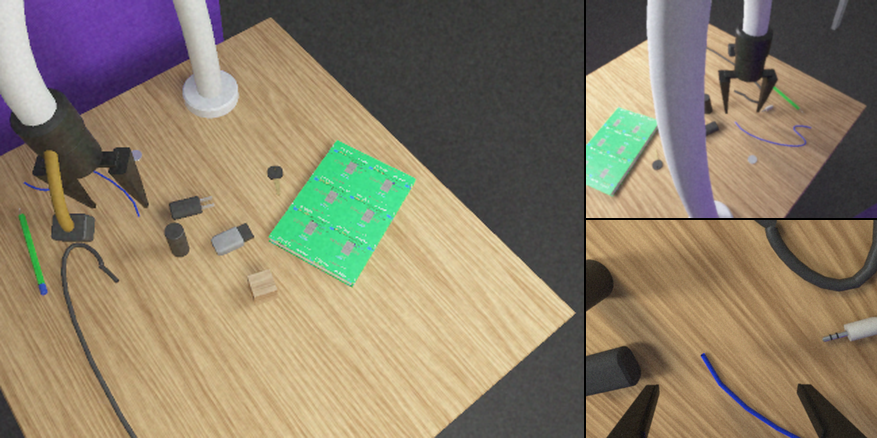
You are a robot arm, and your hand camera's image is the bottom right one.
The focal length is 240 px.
> what depth is the plug at pixel (862, 329) at
Answer in a sentence.
It's 13.2 centimetres away.
> Operator question: is the plug at pixel (862, 329) on the right of the gripper?
yes
> How should the TCP move vertically in its camera image, up or down, to point straight at the plug at pixel (862, 329)? Answer in a sentence.
The answer is up.
